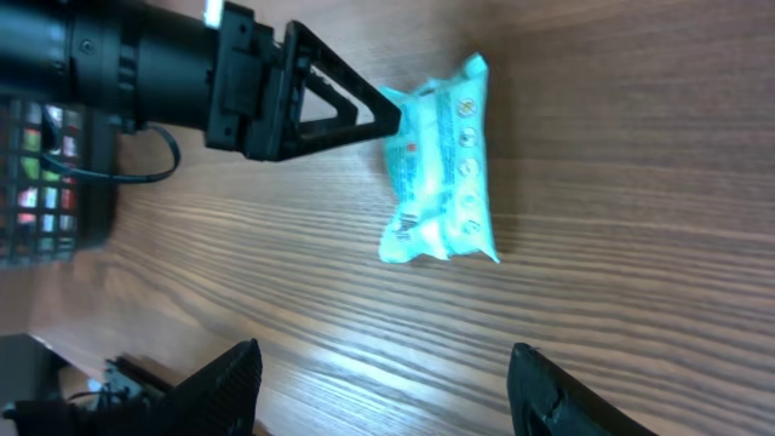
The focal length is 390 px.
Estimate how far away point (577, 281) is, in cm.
22.9
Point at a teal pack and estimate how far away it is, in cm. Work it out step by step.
Position in the image: (440, 225)
Endpoints: (438, 80), (438, 258)
Apparent span = 258 - 80 = 178 px
Actual span ≈ 11.9 cm
Distance = focal length * actual span / apparent span = 390 * 11.9 / 178 = 26.1 cm
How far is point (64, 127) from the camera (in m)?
0.523
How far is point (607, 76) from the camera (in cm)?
22.4
